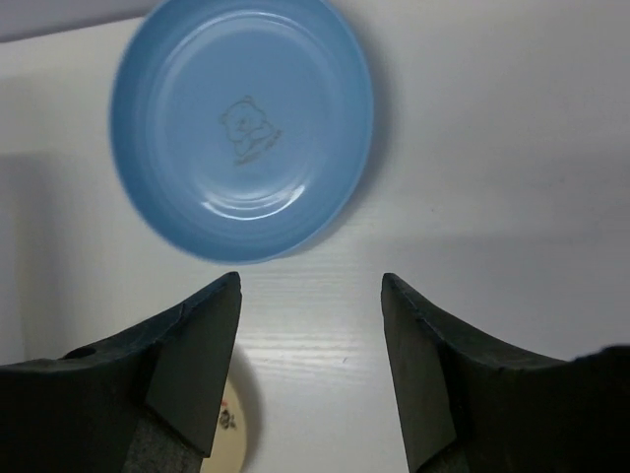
Question: Any idea how far the point at (323, 181) is from the point at (192, 99) (m)? Reply in plain English.
Answer: It comes to 0.123 m.

Question: Tell me the distance from the viewpoint to the point at (241, 409). [m] Reply in plain English.
Answer: Estimated at 0.296 m.

Question: Of the point at (49, 206) and the point at (236, 243), which sits deeper in the scene? Reply in plain English.
Answer: The point at (49, 206) is farther.

Question: How much farther from the camera is the point at (279, 443) than the point at (504, 142) (m)? Reply in plain English.
Answer: About 0.057 m further away.

Question: For this image, determine the depth of the point at (323, 181). [m] Reply in plain English.
Answer: 0.271 m.

